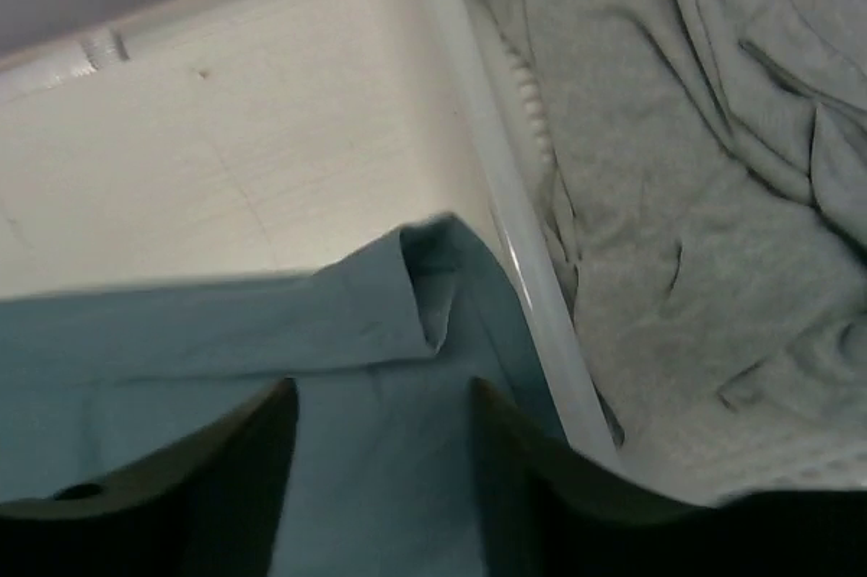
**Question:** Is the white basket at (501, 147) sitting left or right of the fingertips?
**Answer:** Right, that's it.

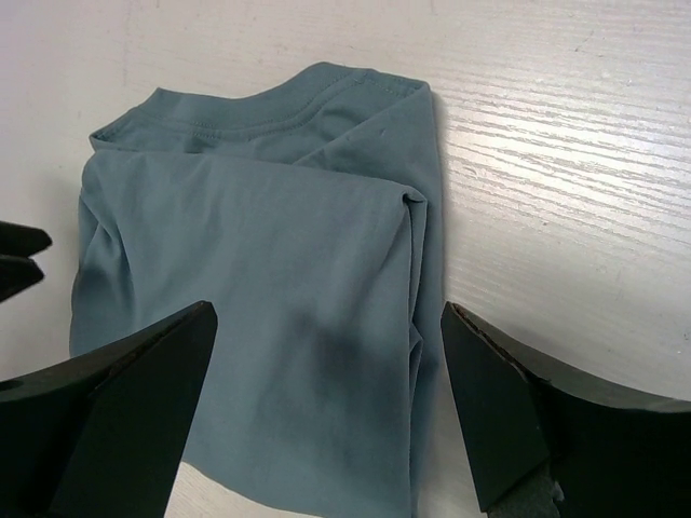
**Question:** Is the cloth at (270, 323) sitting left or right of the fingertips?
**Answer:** Left, that's it.

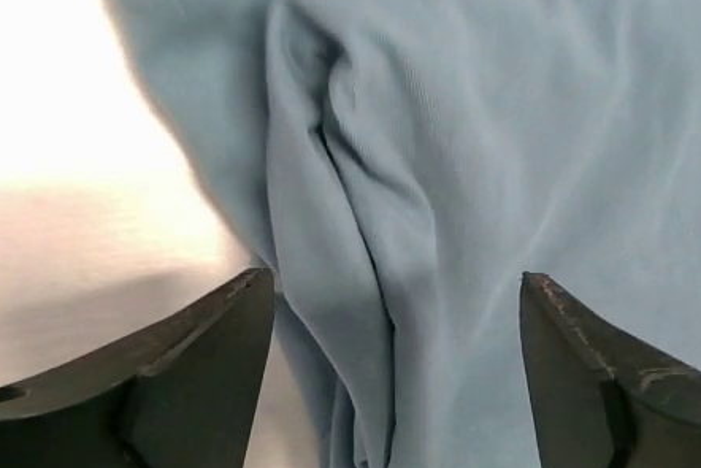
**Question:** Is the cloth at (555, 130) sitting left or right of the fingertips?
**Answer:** Right, that's it.

